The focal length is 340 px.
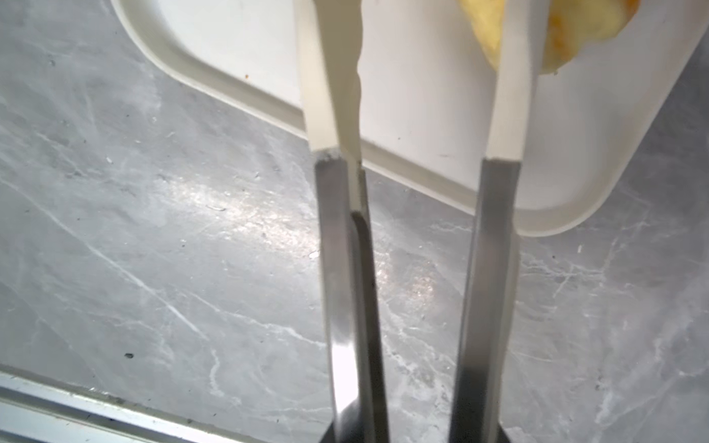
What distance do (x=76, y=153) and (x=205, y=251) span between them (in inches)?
2.65

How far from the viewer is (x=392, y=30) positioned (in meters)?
0.15

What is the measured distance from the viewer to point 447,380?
0.19 metres

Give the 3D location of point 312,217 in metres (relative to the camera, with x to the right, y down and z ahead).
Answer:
(-0.018, -0.002, 0.175)

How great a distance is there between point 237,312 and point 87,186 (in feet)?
0.29

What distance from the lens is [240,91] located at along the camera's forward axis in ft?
0.53

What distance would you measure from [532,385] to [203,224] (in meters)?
0.20

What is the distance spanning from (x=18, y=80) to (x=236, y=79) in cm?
9.3

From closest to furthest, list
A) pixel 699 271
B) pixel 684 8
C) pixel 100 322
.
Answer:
pixel 684 8, pixel 699 271, pixel 100 322

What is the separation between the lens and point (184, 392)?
0.21 metres

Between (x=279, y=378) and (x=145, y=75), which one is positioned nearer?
(x=145, y=75)

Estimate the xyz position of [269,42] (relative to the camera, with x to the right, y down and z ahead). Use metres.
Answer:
(-0.033, -0.070, 0.155)

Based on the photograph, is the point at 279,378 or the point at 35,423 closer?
the point at 279,378

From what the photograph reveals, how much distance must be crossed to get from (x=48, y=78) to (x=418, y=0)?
161 mm

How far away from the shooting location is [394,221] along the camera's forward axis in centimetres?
17.1

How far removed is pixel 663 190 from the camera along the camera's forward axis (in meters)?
0.15

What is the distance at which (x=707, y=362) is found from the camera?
0.17m

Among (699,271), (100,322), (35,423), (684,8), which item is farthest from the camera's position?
(35,423)

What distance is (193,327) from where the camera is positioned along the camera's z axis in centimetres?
20.1

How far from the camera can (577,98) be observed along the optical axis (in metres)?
0.14

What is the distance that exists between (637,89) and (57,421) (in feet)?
1.15

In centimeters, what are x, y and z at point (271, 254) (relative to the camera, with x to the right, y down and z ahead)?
(-4.0, 1.6, 18.4)

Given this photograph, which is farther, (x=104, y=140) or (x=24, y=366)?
(x=24, y=366)
